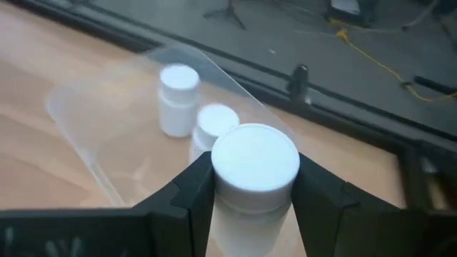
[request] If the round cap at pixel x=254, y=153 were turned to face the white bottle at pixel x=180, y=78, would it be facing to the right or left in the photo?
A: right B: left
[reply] B
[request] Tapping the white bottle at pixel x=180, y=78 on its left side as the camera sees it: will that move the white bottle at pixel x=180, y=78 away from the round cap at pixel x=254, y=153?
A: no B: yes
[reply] A
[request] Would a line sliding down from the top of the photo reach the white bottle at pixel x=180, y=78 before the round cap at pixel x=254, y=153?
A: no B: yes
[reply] B
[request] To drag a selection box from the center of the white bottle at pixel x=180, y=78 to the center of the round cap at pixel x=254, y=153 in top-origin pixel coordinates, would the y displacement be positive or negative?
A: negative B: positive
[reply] B
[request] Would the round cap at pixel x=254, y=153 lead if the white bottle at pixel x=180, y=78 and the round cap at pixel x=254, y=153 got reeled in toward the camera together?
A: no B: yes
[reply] B
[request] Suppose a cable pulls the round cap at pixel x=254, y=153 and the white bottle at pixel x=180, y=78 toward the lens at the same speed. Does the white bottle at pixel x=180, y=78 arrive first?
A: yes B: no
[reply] B
